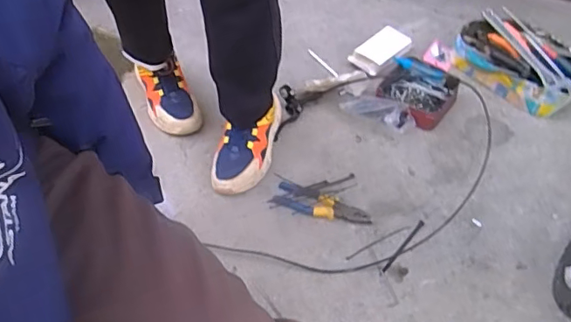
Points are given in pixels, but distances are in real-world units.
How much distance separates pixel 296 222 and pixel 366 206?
0.478 ft

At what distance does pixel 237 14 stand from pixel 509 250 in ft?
2.110

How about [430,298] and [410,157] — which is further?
[410,157]

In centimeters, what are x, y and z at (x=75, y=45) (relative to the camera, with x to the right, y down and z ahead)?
(-17.4, -9.6, 42.6)

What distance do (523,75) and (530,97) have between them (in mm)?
69

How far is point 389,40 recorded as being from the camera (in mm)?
1261

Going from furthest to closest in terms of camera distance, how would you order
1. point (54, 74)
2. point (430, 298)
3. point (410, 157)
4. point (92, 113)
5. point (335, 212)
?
point (410, 157), point (335, 212), point (430, 298), point (92, 113), point (54, 74)

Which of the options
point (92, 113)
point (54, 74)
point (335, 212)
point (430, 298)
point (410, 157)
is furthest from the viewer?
point (410, 157)

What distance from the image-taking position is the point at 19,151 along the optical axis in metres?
0.237

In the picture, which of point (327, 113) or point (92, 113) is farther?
point (327, 113)

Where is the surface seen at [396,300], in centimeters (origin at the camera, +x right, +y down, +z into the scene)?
(19.1, 23.9, 86.5)

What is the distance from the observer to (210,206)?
3.211 feet

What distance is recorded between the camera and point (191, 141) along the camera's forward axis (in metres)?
1.081

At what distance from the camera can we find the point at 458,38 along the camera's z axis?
1.263m

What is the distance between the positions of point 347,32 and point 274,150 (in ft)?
1.469

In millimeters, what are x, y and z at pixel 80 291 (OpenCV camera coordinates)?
(-132, 84, 327)

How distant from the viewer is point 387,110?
3.547ft

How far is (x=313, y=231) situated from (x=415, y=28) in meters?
0.689

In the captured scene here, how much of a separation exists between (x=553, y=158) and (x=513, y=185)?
13.0 cm

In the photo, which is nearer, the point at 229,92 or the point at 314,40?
the point at 229,92

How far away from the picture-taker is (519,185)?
3.367 ft

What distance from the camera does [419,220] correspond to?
0.968m

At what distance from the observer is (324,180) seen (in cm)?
101.8
